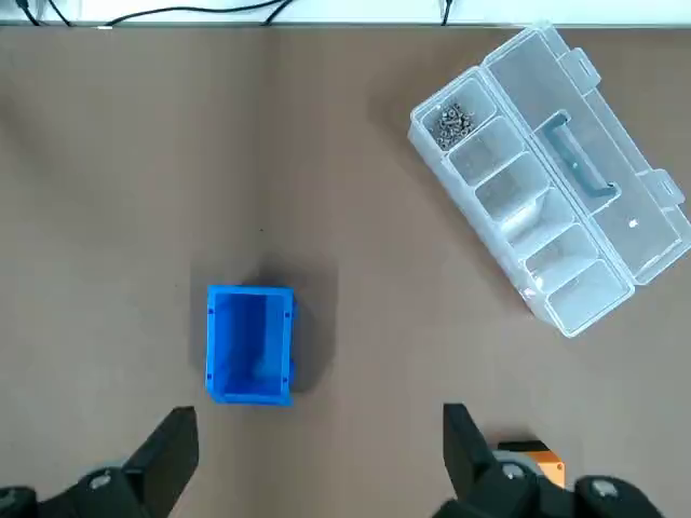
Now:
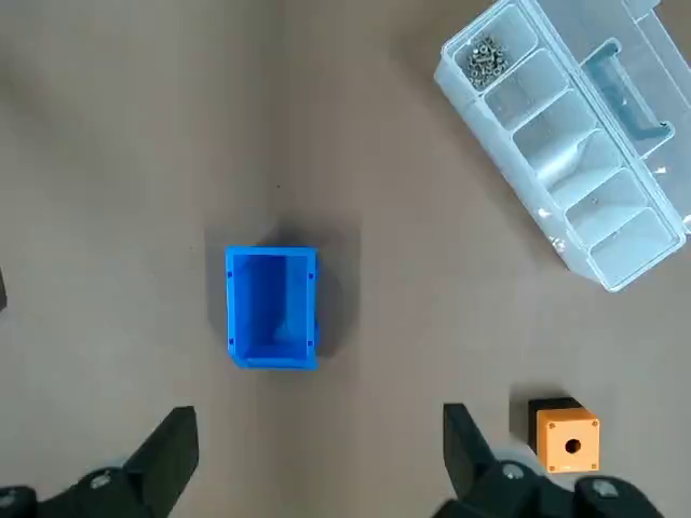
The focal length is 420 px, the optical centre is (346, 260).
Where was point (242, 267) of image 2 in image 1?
[223, 304]
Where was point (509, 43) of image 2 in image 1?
[473, 109]
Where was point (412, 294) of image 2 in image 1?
[386, 335]
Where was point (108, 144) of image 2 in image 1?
[105, 185]
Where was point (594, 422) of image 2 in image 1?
[559, 465]
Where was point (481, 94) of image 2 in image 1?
[446, 153]
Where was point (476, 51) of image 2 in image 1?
[445, 114]
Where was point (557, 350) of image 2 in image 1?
[524, 393]
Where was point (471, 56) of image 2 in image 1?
[440, 119]
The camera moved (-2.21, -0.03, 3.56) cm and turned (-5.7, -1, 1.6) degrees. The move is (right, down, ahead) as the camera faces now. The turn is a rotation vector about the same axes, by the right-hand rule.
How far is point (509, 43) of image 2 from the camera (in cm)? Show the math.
Match in image 1: (473, 109)
Lens distortion: small
Corrected for the turn = (473, 109) rotated by (5.7, 1, -1.6) degrees = (482, 55)
Parallax in x = 482 - 509 = -27 px
Pixels from centre = 482 - 346 = 136 px
Depth = (focal length * move right - pixels from centre * move ahead) / parallax = (420 * (-2.21) - 136 * 3.56) / (-27) = (-928.2 - 484.16) / (-27) = -1412.36 / (-27) = 52.3 cm
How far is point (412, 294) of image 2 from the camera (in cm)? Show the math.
Match in image 1: (386, 335)
Lens distortion: small
Corrected for the turn = (386, 335) rotated by (5.7, 1, -1.6) degrees = (394, 291)
Parallax in x = 394 - 412 = -18 px
Pixels from centre = 394 - 346 = 48 px
Depth = (focal length * move right - pixels from centre * move ahead) / parallax = (420 * (-2.21) - 48 * 3.56) / (-18) = (-928.2 - 170.88) / (-18) = -1099.08 / (-18) = 61.1 cm
